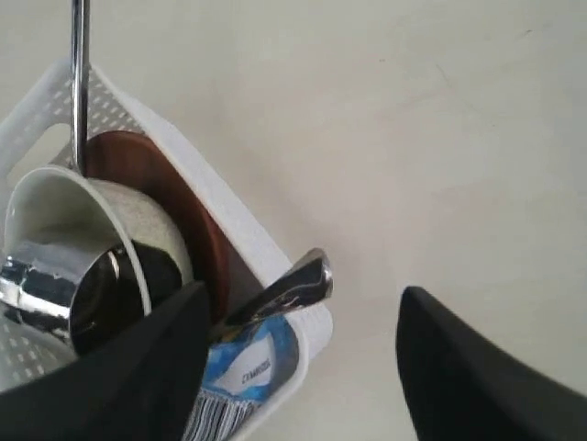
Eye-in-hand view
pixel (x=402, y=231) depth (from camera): 10.5 in
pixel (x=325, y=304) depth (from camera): 10.8 in
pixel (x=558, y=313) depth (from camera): 9.3 in
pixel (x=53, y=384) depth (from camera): 2.7 in
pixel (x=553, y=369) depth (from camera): 9.2 in
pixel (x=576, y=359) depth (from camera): 9.1 in
